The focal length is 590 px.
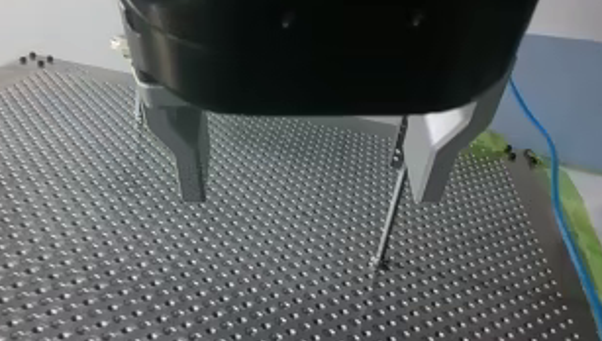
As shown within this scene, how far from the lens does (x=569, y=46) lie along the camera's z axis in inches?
50.40

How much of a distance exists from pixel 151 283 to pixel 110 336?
2.70 inches

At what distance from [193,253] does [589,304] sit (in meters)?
0.375

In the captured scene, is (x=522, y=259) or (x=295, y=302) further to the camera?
(x=522, y=259)

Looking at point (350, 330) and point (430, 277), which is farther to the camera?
point (430, 277)

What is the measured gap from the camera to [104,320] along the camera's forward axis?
0.446 meters

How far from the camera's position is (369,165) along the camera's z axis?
2.585 feet

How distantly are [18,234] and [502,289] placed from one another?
0.452m

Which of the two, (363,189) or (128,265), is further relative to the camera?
(363,189)

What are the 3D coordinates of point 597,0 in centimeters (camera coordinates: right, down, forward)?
(68.5, -39.4, 143.1)

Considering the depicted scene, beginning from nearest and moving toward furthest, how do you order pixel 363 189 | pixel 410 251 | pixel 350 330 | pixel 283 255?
pixel 350 330 → pixel 283 255 → pixel 410 251 → pixel 363 189

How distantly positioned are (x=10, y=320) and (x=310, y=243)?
27.9cm

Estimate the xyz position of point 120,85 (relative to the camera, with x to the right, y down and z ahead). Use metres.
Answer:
(-0.277, -0.131, 0.901)

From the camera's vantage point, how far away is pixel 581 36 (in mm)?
1468

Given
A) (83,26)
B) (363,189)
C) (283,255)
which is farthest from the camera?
(83,26)

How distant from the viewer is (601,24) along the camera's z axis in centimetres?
145.2

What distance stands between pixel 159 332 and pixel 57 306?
0.082 m

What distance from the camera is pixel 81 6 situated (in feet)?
4.570

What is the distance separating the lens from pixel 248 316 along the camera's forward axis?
18.83 inches

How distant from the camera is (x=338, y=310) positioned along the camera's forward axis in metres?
0.506

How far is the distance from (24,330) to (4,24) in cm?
124.3

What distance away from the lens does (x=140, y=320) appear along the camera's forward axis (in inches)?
17.83

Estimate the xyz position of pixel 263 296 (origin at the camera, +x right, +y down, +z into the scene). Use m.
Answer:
(-0.032, 0.107, 0.504)
